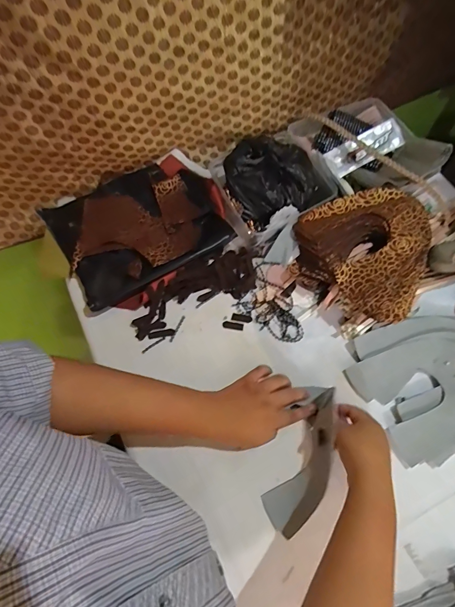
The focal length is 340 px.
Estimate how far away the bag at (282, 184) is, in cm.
54.0
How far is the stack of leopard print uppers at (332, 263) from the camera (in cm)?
51.9
